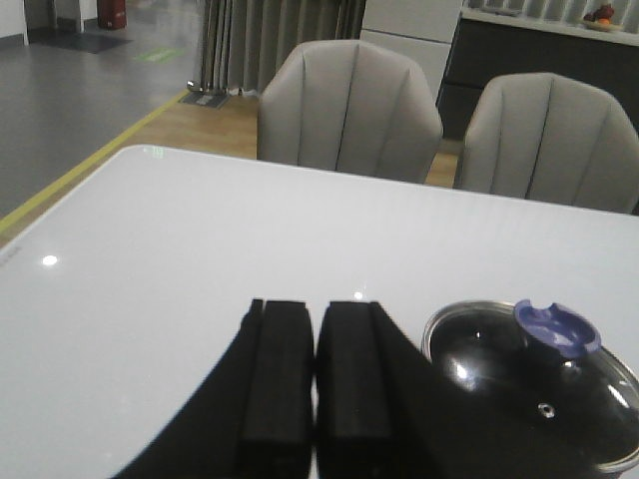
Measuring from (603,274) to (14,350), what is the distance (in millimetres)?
739

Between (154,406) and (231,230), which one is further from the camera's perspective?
(231,230)

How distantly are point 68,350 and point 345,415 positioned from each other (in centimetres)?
44.1

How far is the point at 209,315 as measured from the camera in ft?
1.69

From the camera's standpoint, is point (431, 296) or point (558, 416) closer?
point (558, 416)

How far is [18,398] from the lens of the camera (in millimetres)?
395

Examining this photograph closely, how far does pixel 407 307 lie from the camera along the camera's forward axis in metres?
0.58

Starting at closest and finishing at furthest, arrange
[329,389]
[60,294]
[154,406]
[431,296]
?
[329,389] → [154,406] → [60,294] → [431,296]

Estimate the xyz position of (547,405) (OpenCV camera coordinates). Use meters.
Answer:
(0.160, 0.132, 0.347)

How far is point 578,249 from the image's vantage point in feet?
2.55

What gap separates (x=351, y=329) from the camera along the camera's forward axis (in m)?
0.11

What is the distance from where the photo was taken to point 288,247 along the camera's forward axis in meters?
0.66

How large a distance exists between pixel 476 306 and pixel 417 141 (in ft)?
2.88

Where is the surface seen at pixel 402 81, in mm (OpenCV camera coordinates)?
(219, -362, 1306)

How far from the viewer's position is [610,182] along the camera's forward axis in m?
1.27

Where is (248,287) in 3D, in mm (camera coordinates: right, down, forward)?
(-84, 82, 566)

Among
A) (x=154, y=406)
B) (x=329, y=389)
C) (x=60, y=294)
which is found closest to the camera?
(x=329, y=389)

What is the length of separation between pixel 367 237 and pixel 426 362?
62.3 cm

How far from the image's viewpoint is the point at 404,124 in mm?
1290

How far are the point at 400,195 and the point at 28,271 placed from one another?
57.6 centimetres

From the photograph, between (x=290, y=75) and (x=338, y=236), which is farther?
(x=290, y=75)

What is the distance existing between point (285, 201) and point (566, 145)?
0.91 metres

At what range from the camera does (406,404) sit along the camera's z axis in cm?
8.0
